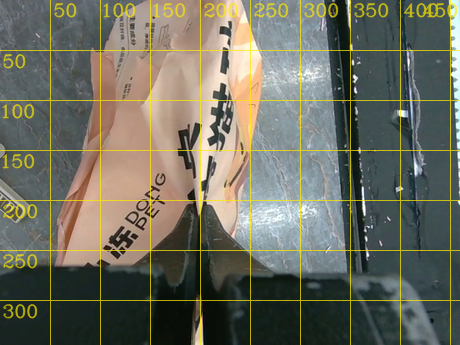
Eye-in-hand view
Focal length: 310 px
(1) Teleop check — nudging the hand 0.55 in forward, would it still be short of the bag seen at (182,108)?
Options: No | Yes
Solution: Yes
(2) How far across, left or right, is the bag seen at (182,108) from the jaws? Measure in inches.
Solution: 0.3 in to the left.
